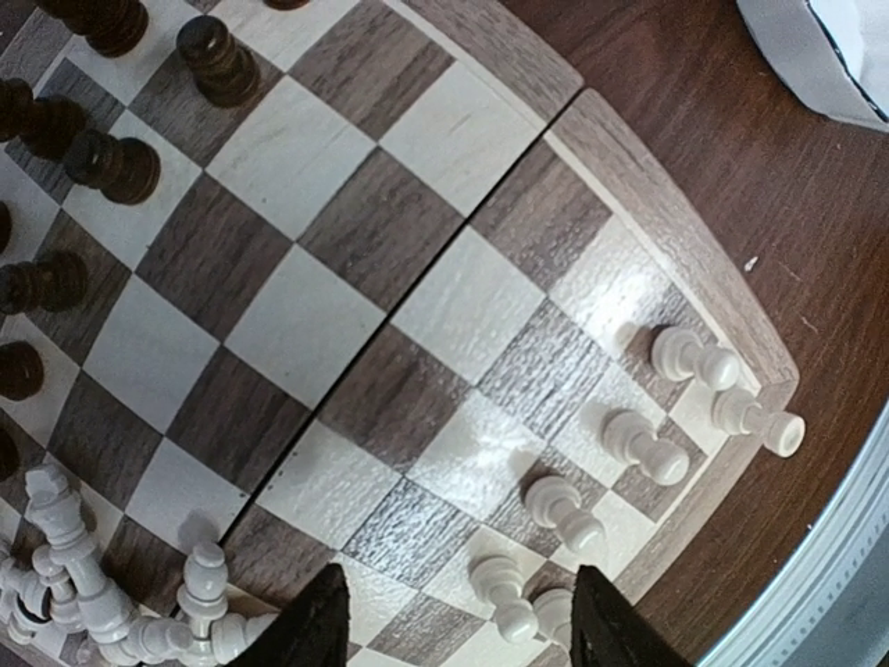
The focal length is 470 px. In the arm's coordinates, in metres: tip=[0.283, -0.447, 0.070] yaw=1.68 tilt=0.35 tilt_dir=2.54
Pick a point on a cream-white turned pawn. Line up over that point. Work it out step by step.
Cream-white turned pawn: at (631, 441)
Going straight down, the gripper lands at: (433, 515)
Gap right in the image ≈ 0.055 m
Gap up in the image ≈ 0.021 m
Image right, in the arm's axes = (cos(yaw), sin(yaw)) = (cos(1.68), sin(1.68)) = (-0.109, 0.994)
Image up, in the arm's axes = (-sin(yaw), cos(yaw)) = (-0.994, -0.109)
Move = gap right × image right + gap up × image up = 0.055 × (-0.109, 0.994) + 0.021 × (-0.994, -0.109) = (-0.027, 0.052) m
New position = tip + move = (0.283, -0.447) + (-0.027, 0.052) = (0.256, -0.395) m
Distance to move = √((-0.027)² + 0.052²) = 0.059 m
Lined up to begin with (within 0.02 m)? 0.059 ≥ 0.02, so no
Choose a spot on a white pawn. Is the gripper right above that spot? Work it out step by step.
White pawn: at (495, 580)
Going straight down, the gripper lands at: (433, 515)
Gap right in the image ≈ 0.017 m
Gap up in the image ≈ -0.022 m
Image right, in the arm's axes = (cos(yaw), sin(yaw)) = (cos(1.68), sin(1.68)) = (-0.109, 0.994)
Image up, in the arm's axes = (-sin(yaw), cos(yaw)) = (-0.994, -0.109)
Move = gap right × image right + gap up × image up = 0.017 × (-0.109, 0.994) + (-0.022) × (-0.994, -0.109) = (0.020, 0.019) m
New position = tip + move = (0.283, -0.447) + (0.020, 0.019) = (0.303, -0.428) m
Distance to move = √(0.020² + 0.019²) = 0.028 m
Lined up (within 0.02 m)? 0.028 ≥ 0.02, so no
